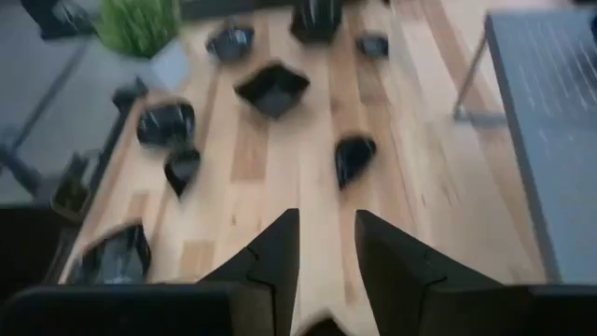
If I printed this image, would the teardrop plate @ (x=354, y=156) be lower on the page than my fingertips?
No.
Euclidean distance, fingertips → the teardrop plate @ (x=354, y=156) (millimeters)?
265 mm, roughly.
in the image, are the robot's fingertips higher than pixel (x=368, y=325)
Yes.
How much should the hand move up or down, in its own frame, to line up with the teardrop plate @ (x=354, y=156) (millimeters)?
Shift 57 mm down.
